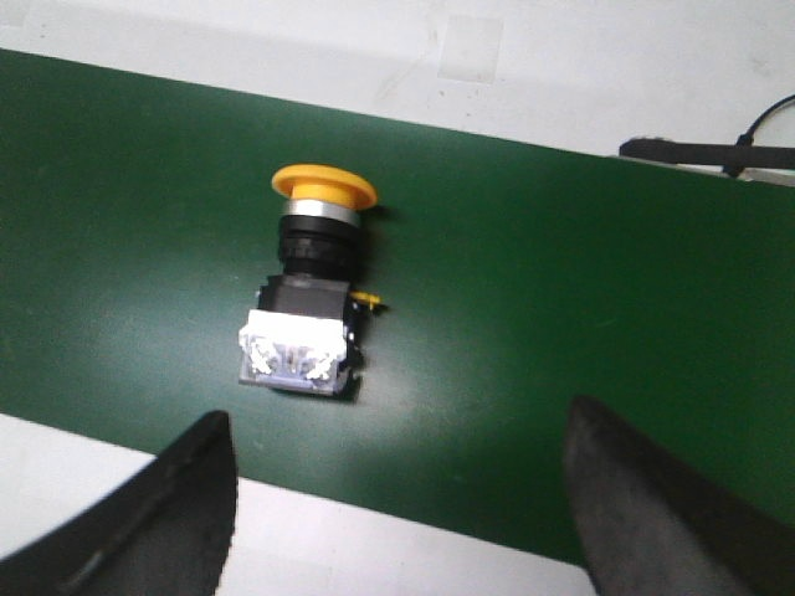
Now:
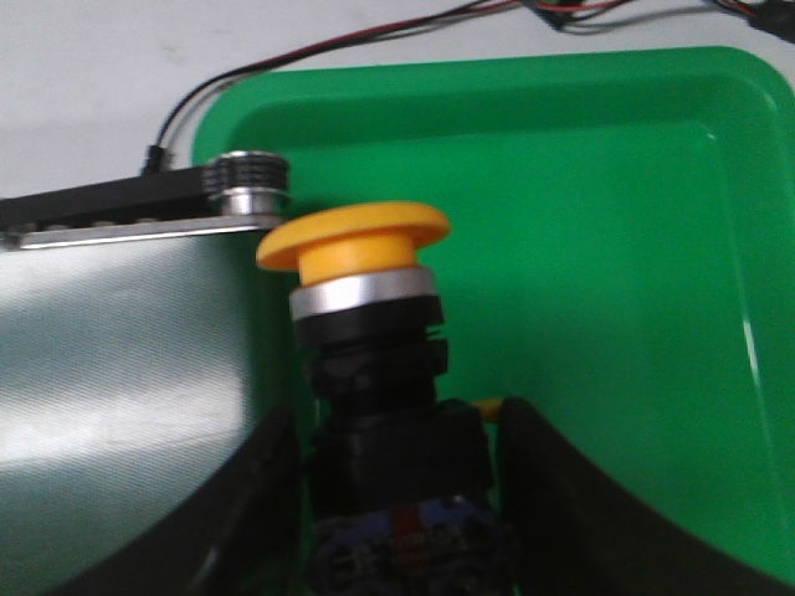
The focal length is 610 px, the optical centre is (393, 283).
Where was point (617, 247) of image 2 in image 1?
out of view
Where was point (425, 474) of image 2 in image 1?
moved
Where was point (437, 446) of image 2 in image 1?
moved
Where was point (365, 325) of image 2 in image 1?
moved
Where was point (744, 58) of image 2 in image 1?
out of view
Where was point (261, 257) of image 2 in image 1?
moved
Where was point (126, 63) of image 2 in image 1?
[720, 66]
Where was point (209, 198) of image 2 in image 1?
out of view
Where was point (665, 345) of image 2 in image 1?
out of view
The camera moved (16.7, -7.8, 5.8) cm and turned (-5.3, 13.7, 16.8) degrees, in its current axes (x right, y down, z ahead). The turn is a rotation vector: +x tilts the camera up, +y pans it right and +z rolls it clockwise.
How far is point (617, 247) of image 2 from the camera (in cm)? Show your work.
In image 1: out of view, so can't triangulate
Depth by eye ≈ 28.2 cm
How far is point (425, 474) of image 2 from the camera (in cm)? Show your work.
In image 1: it moved, so can't triangulate
Depth by eye ≈ 9.5 cm
